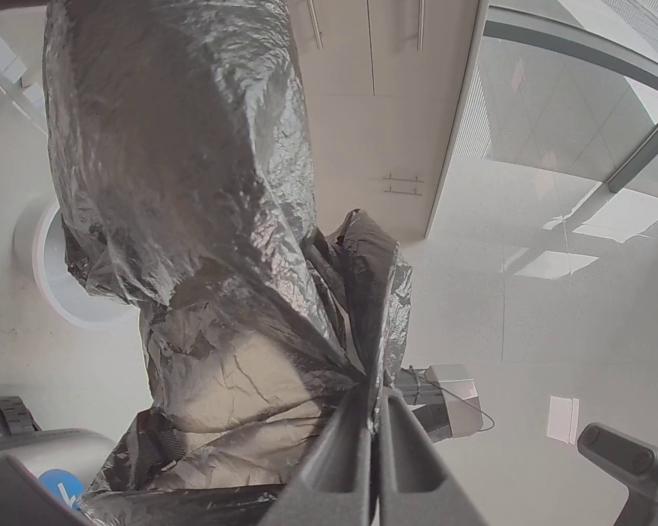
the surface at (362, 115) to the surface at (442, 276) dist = 0.83 m
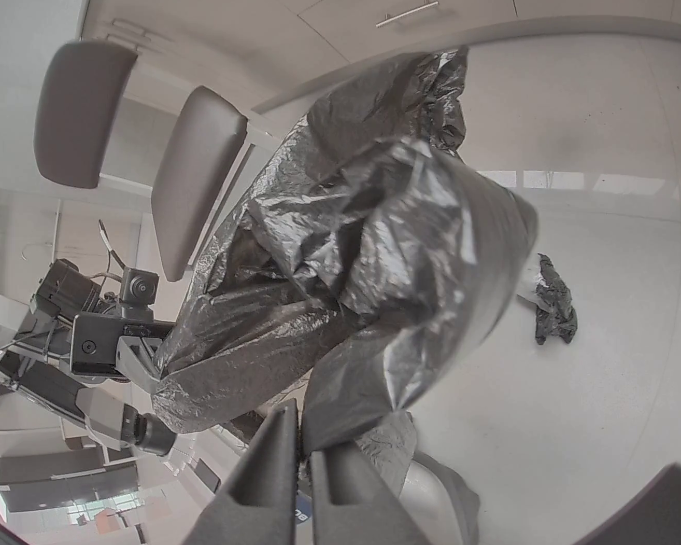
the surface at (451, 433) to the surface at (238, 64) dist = 1.17 m
